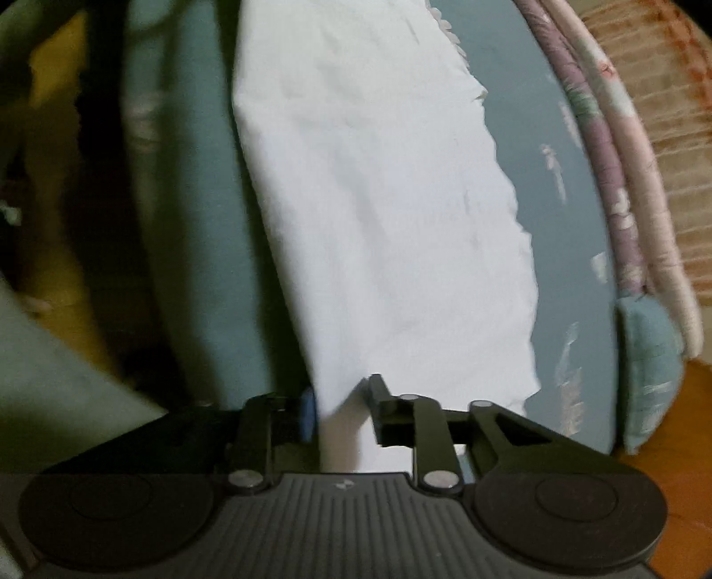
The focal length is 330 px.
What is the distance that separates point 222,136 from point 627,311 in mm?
877

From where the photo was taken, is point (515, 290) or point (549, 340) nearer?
point (515, 290)

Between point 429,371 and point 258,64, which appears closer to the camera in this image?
point 258,64

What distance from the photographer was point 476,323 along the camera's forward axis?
0.223 m

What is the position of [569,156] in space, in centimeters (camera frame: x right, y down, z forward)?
(44.9, -29.6, 50.1)

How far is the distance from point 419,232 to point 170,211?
0.132 meters

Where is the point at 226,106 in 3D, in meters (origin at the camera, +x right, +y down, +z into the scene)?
(-0.054, -0.089, 0.122)

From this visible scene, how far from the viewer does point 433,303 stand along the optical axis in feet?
0.607

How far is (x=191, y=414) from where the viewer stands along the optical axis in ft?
0.247

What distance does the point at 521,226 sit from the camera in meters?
0.308

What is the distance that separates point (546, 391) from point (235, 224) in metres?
0.371

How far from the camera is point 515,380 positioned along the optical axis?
0.252 m

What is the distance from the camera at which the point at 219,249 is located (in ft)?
0.408

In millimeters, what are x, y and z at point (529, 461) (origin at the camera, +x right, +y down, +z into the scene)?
(37, 31, 53)

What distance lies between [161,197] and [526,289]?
0.971 feet

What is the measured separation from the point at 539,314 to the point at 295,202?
30.3 centimetres

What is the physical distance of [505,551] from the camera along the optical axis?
0.033 metres

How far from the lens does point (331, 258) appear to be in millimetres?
144

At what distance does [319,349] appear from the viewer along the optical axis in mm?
134

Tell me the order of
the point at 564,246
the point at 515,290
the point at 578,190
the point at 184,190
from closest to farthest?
the point at 184,190 → the point at 515,290 → the point at 564,246 → the point at 578,190

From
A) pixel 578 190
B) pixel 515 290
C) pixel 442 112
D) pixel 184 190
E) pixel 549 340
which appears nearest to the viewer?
pixel 184 190

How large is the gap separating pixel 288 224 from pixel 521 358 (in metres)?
0.236

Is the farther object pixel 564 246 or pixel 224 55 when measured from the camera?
pixel 564 246
